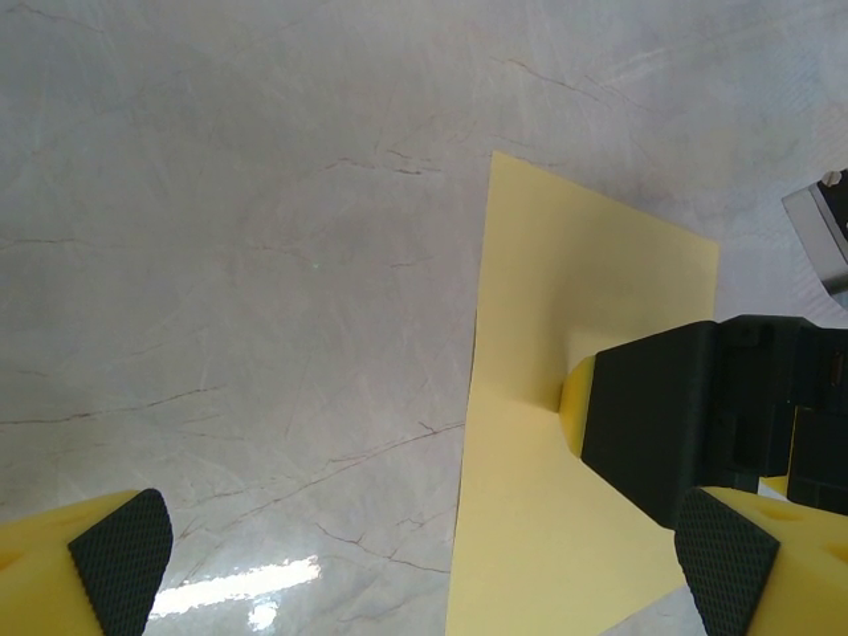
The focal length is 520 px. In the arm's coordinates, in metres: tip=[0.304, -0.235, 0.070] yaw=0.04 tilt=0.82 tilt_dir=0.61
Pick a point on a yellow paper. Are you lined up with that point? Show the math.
Yellow paper: at (584, 274)
Where the gripper would land if lowered vertically: (281, 453)
Gap right in the picture ≈ 0.133 m
Gap up in the picture ≈ 0.047 m
Picture right, in the arm's axes = (cos(yaw), sin(yaw)) = (cos(0.04), sin(0.04)) = (0.999, 0.040)
Picture up, in the arm's axes = (-sin(yaw), cos(yaw)) = (-0.040, 0.999)
Move = gap right × picture right + gap up × picture up = 0.133 × (0.999, 0.040) + 0.047 × (-0.040, 0.999) = (0.131, 0.052) m
New position = tip + move = (0.304, -0.235) + (0.131, 0.052) = (0.435, -0.183) m
Length of the move = √(0.131² + 0.052²) = 0.141 m
Lined up (within 0.02 m)? 0.141 ≥ 0.02, so no
